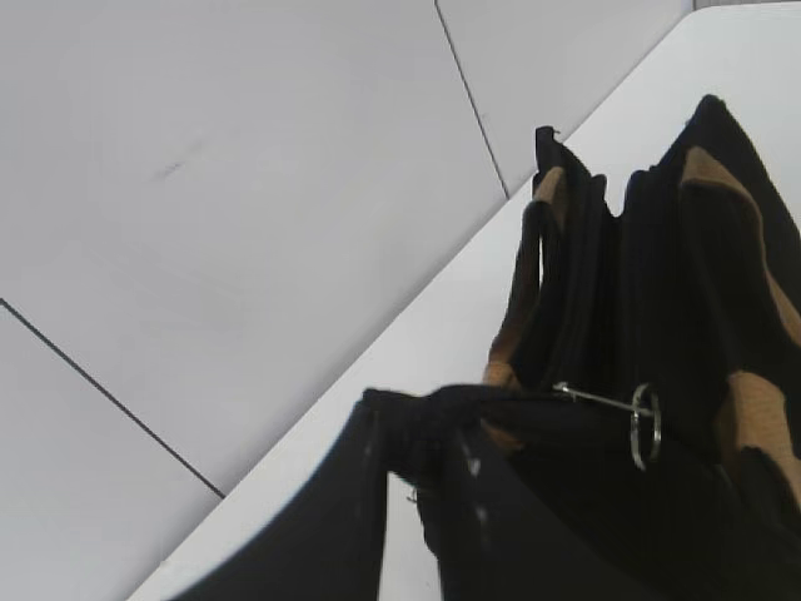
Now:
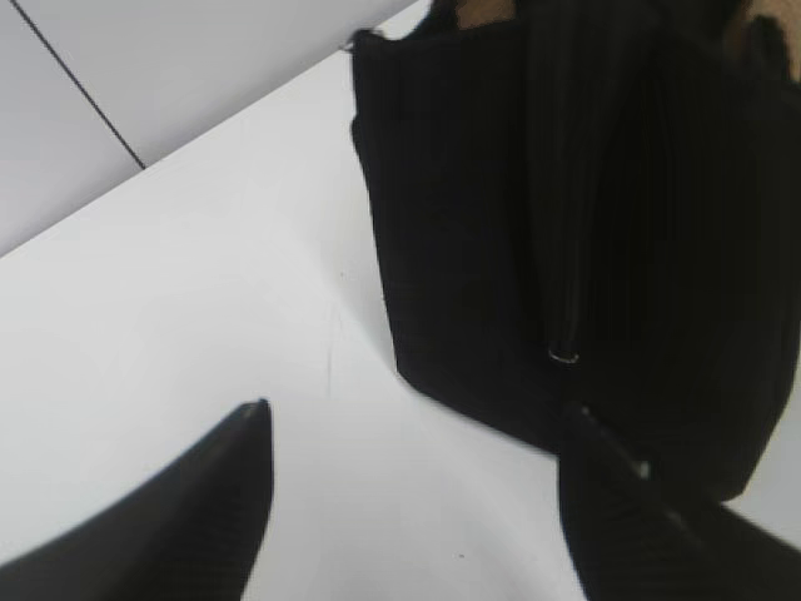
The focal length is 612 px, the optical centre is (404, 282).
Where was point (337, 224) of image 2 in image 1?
[416, 521]
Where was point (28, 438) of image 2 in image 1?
out of view
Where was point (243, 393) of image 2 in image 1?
out of view
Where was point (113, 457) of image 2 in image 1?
out of view
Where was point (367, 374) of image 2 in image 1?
out of view
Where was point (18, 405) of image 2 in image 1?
out of view
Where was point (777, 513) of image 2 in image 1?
out of view
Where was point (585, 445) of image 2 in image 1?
on the gripper
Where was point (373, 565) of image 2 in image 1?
out of view
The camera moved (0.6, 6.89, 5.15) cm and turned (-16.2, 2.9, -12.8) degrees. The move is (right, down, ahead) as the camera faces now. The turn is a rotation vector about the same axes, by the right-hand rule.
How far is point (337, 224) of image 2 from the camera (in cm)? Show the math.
Same point in image 1: (416, 521)
Lens distortion: small
With the camera's turn undone = (416, 521) rotated by (16.2, -2.9, 12.8) degrees = (354, 332)
Disparity in y = 332 - 224 = 108 px
Pixels from centre = 332 - 282 = 50 px
Depth = (focal length · move down - pixels from centre · move ahead) / disparity = (612 · 6.89 - 50 · 5.15) / 108 = (4216.68 - 257.5) / 108 = 3959.18 / 108 = 36.7 cm
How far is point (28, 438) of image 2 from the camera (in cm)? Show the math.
Same point in image 1: out of view, so can't triangulate
Depth by eye ≈ 33.3 cm
